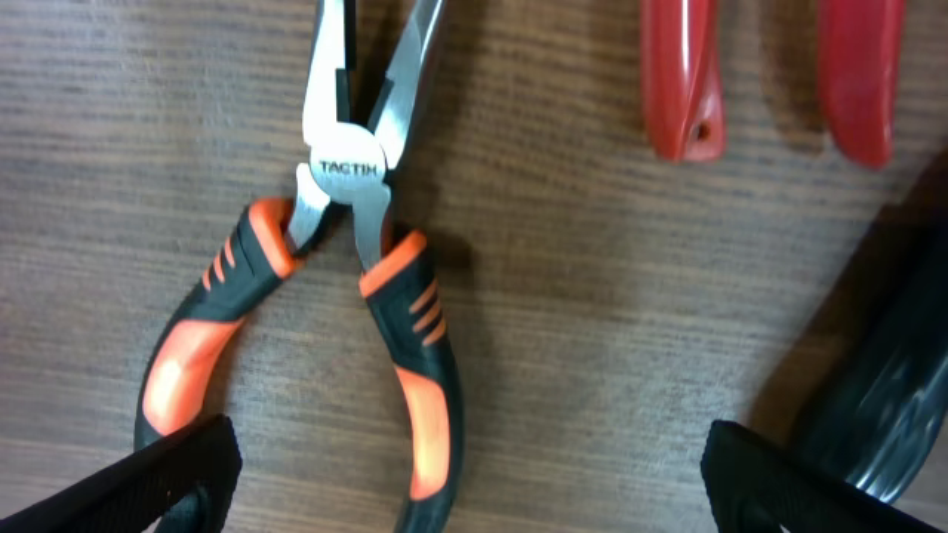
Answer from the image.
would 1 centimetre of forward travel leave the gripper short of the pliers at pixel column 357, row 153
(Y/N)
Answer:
Y
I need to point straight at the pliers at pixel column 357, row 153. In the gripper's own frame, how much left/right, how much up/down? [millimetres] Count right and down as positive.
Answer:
[-23, -51]
